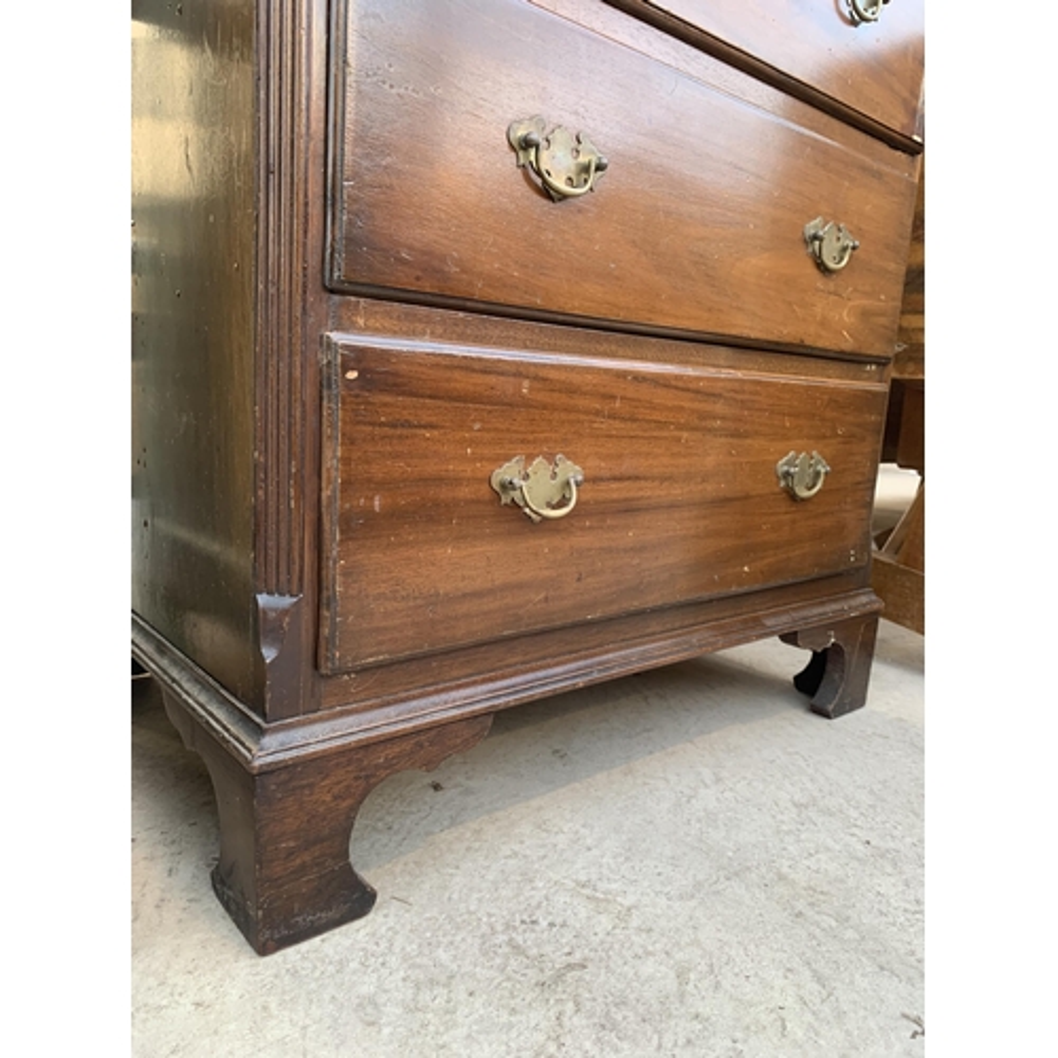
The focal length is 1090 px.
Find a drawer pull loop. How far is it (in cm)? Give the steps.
Location: (557, 157)
Edge pixels: (511, 125), (595, 183)
Size in pixels = √((595 − 511)² + (183 − 125)²) = 102 px
True size ≈ 9.2 cm
Depth = focal length × true size ÷ size in pixels = 1090 × 9.2 ÷ 102 = 98.3 cm
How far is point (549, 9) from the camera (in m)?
0.963
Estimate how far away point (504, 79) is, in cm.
94.1
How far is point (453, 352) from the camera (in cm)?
95.4
